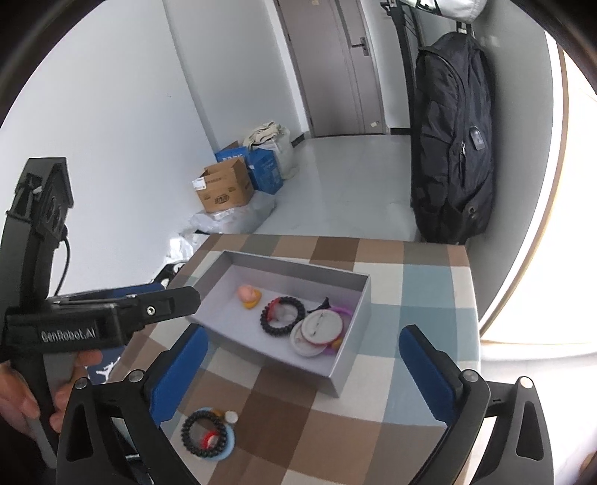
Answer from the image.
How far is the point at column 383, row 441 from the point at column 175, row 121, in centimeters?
141.4 cm.

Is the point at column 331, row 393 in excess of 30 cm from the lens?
No.

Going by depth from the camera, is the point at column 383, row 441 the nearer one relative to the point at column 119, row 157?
Yes.

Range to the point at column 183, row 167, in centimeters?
106.3 cm.

